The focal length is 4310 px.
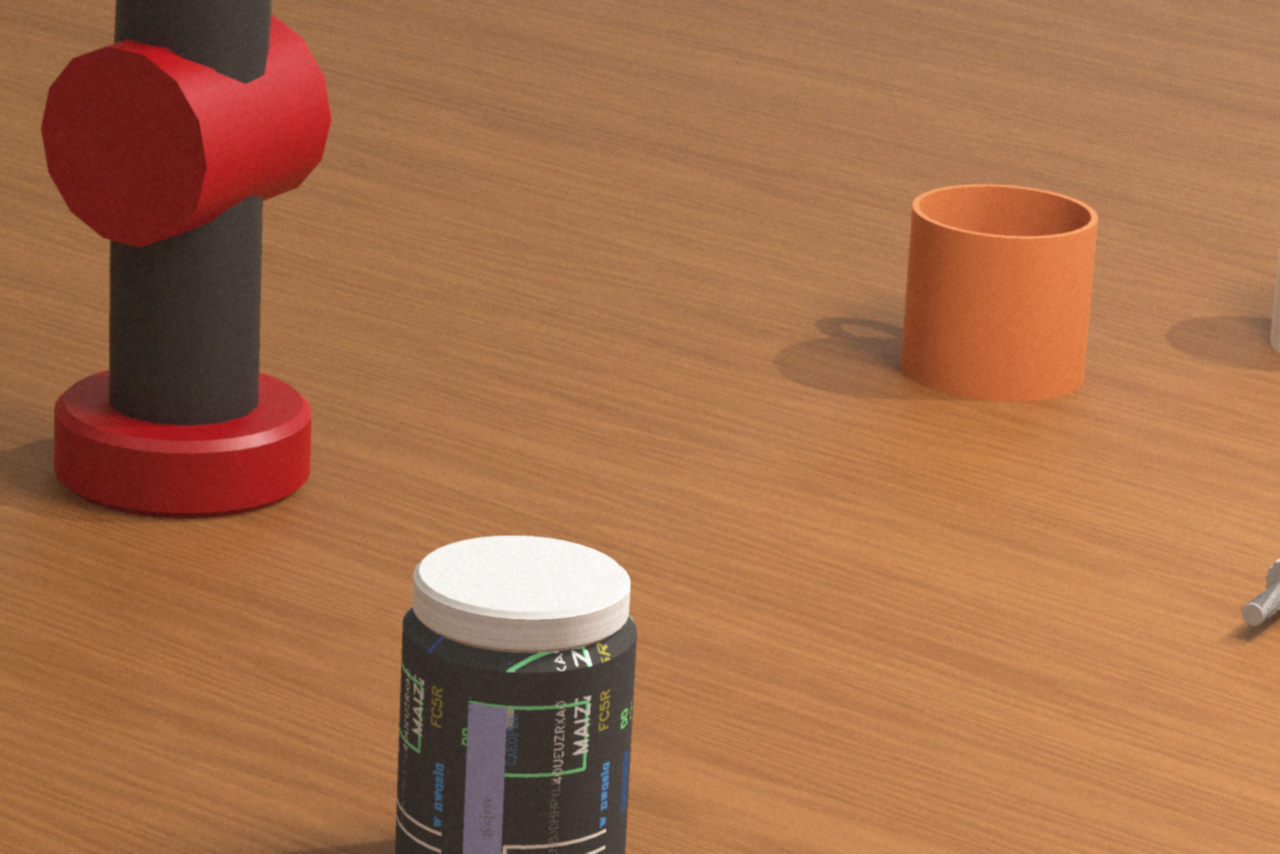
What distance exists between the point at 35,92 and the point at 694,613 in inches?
32.78

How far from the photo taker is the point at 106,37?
101.71 inches

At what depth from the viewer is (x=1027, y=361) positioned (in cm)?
202.7

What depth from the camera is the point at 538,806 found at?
1467 mm

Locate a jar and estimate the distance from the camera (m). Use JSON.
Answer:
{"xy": [516, 701], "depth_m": 1.453}

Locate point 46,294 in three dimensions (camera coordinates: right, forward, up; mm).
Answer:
(-291, 2113, 65)

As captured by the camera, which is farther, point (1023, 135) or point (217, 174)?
point (1023, 135)

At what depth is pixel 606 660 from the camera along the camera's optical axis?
1463 millimetres

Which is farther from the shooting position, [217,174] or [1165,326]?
[1165,326]

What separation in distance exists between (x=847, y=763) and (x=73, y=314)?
23.87 inches

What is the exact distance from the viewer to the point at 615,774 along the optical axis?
1.485m

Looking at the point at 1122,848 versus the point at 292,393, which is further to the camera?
the point at 292,393

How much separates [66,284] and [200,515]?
329 millimetres

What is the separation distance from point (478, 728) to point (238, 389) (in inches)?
16.71

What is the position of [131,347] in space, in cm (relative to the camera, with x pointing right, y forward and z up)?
(-21.6, 183.6, 3.4)

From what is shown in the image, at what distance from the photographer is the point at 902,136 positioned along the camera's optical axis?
2.463 metres

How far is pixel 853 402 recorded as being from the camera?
2.020m

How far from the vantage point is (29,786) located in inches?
61.85
